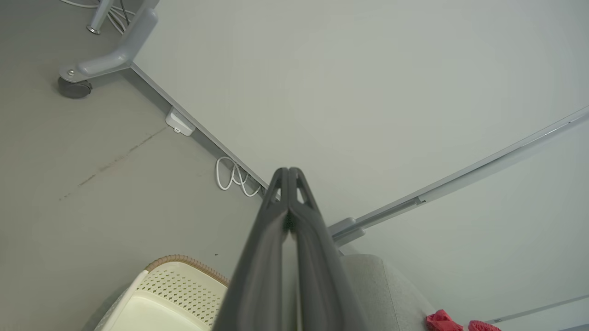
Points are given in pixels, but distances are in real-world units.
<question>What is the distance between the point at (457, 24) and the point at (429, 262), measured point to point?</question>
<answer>approx. 97.6cm</answer>
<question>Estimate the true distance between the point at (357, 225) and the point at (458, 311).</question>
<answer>approx. 96.6cm</answer>
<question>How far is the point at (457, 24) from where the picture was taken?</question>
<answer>approx. 53.3cm</answer>
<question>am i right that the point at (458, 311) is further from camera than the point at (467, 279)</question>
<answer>yes</answer>
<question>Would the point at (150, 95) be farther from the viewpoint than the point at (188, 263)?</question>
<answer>yes</answer>
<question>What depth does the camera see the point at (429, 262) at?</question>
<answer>approx. 102.4cm</answer>
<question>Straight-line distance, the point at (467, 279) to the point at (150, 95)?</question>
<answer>approx. 159.8cm</answer>
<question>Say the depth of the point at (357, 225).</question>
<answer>approx. 93.7cm</answer>
